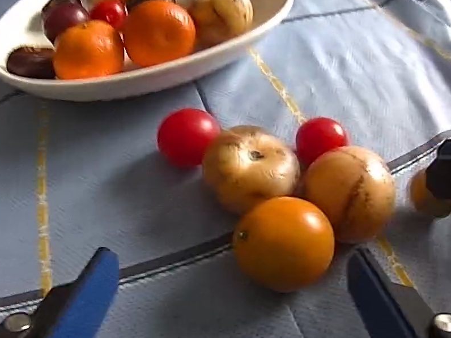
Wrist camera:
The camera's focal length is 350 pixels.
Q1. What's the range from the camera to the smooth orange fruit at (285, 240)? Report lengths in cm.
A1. Close to 12 cm.

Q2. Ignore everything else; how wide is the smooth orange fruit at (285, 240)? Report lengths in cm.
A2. I'd say 4 cm.

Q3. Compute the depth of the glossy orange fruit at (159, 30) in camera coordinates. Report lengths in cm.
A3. Approximately 20 cm.

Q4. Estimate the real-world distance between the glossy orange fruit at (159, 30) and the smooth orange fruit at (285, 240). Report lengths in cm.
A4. Estimated: 14 cm.

